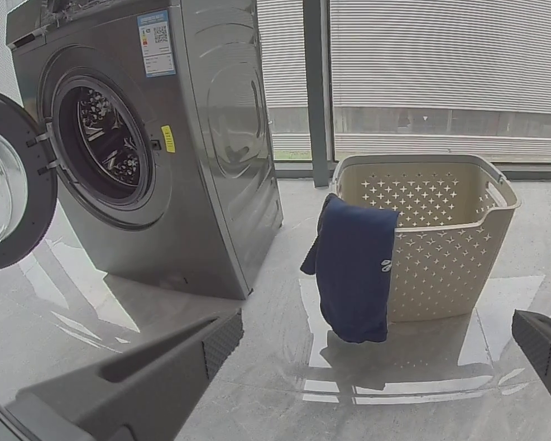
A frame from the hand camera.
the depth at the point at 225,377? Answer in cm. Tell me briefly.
Roughly 66.8 cm.
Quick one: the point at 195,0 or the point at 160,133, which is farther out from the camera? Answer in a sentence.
My answer is the point at 160,133.
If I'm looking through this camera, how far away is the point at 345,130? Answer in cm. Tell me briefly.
Roughly 124.7 cm.
